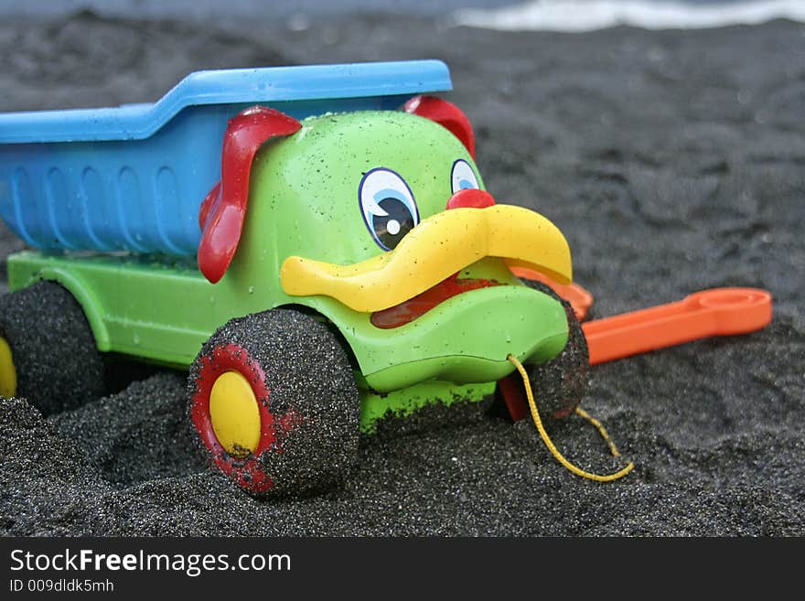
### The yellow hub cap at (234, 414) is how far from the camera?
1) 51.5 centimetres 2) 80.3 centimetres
2) 80.3 centimetres

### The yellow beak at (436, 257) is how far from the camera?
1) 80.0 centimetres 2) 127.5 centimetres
1) 80.0 centimetres

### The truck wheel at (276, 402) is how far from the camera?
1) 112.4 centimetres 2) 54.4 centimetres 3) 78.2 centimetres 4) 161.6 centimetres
3) 78.2 centimetres

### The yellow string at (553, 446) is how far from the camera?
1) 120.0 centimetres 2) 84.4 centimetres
2) 84.4 centimetres

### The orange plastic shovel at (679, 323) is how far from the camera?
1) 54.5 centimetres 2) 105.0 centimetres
2) 105.0 centimetres

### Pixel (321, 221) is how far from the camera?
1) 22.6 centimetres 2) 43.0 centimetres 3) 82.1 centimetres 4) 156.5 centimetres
3) 82.1 centimetres

